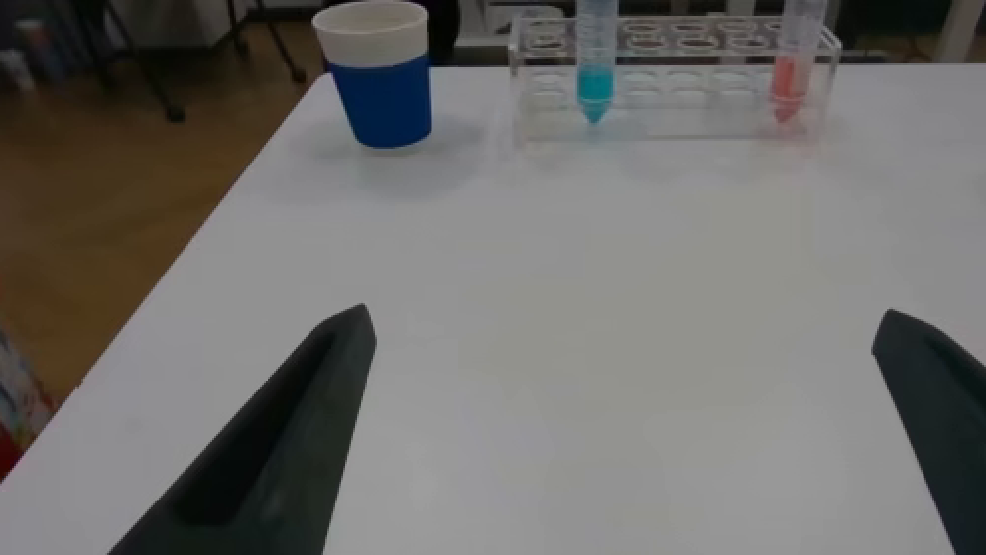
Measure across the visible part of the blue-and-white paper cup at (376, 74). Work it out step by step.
Actual size: about 6.4 cm
Opposite edges: (334, 78), (427, 71)
Size in pixels = sqrt((427 - 334)^2 + (78 - 71)^2) = 93 px
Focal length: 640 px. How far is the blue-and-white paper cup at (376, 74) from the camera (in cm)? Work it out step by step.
Distance = focal length * actual size / size in pixels = 640 * 6.4 / 93 = 44.0 cm
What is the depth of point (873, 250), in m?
0.393
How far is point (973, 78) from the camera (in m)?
0.599
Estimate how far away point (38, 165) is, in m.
2.011
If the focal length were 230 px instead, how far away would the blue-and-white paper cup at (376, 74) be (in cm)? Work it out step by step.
Distance = focal length * actual size / size in pixels = 230 * 6.4 / 93 = 15.8 cm
